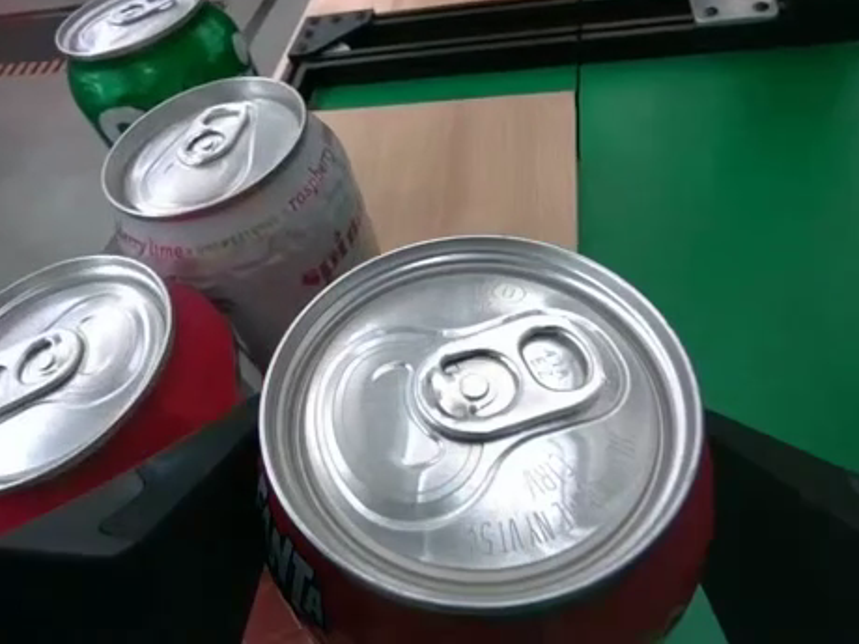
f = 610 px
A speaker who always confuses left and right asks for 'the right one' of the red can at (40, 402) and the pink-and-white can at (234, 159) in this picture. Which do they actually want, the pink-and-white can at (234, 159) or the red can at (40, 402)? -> the red can
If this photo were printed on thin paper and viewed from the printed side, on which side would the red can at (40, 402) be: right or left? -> left
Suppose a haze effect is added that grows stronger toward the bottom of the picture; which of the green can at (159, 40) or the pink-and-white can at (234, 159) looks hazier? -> the pink-and-white can
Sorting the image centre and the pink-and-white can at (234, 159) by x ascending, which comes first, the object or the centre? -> the object
